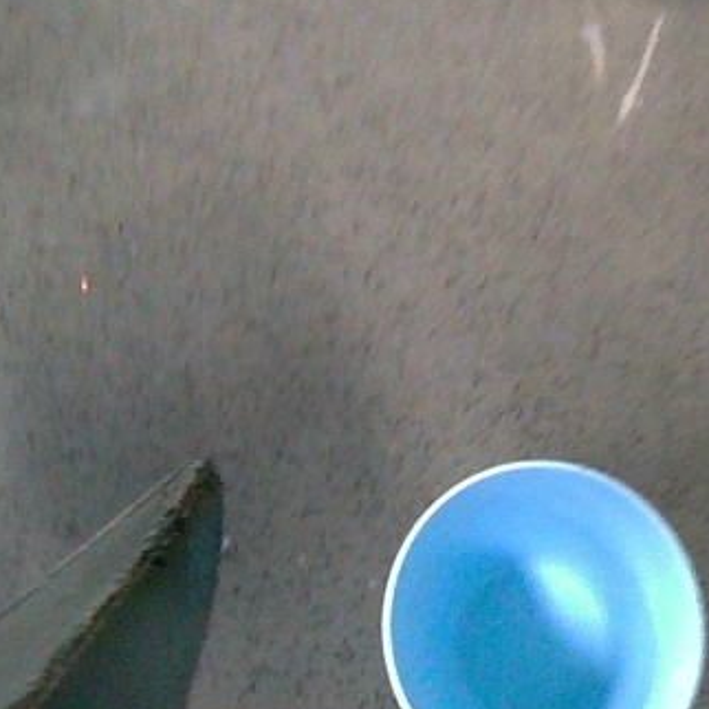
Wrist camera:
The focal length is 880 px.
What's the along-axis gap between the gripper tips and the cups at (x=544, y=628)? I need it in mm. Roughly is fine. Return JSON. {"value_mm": 118}
